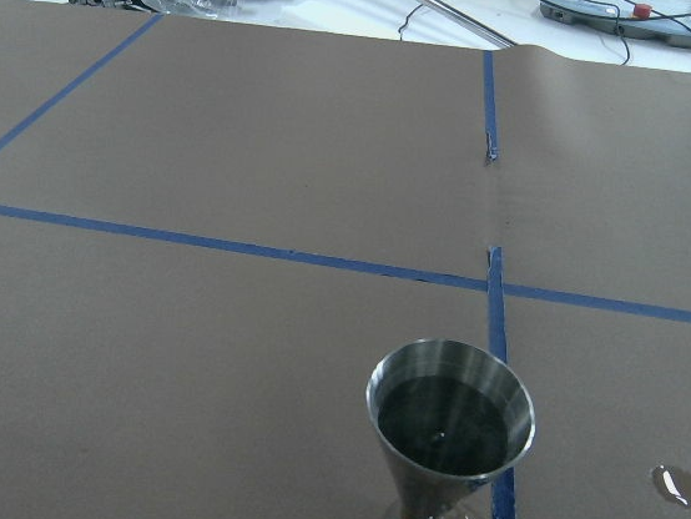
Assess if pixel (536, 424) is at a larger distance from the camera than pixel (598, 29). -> no
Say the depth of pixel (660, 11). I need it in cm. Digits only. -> 101.4
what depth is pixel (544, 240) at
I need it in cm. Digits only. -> 41.3
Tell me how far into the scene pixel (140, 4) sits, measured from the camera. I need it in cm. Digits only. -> 88.5
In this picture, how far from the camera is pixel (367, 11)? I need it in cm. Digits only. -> 104.7
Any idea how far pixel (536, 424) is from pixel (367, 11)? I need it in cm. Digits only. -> 92.1
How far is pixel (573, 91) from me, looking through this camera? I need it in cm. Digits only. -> 59.6
